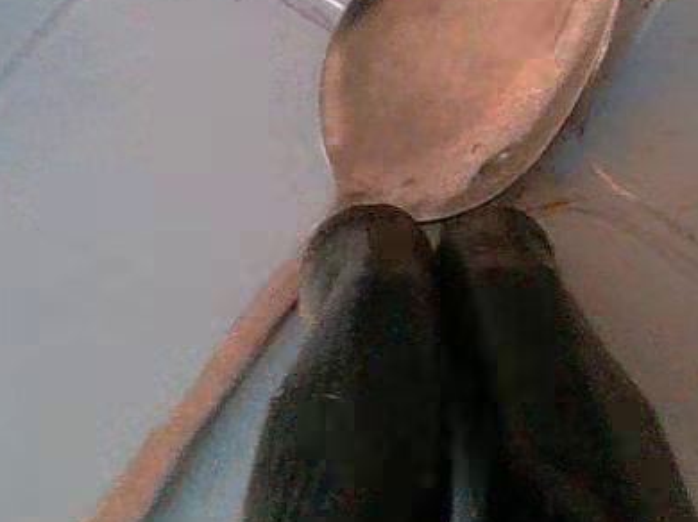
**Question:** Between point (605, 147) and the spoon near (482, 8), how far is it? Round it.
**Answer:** 1 in

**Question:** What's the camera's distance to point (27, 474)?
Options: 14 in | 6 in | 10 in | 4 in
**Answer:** 4 in

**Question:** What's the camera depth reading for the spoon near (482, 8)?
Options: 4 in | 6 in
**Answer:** 4 in

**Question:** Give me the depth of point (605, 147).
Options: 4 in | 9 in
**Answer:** 4 in

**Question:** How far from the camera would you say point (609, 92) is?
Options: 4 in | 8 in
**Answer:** 4 in

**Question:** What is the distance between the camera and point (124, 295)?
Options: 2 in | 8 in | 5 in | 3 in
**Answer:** 5 in

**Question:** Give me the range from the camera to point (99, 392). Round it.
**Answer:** 4 in

